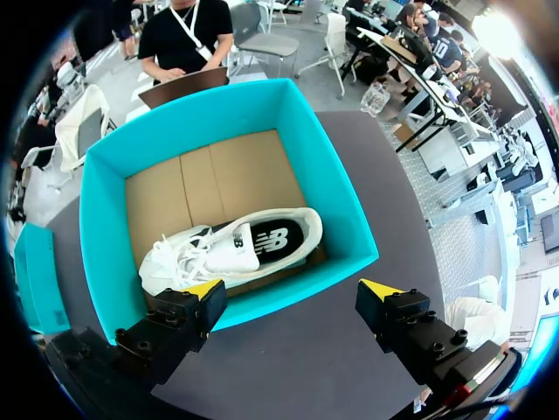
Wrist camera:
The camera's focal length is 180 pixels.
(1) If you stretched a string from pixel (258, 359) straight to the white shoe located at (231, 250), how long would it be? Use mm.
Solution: Roughly 230 millimetres
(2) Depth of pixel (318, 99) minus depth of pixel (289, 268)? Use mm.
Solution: Roughly 1188 millimetres
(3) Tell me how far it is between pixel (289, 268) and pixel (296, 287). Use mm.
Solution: Roughly 98 millimetres
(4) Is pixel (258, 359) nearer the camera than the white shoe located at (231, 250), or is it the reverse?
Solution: The white shoe located at (231, 250)
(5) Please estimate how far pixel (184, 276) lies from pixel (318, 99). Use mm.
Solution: Roughly 1792 millimetres
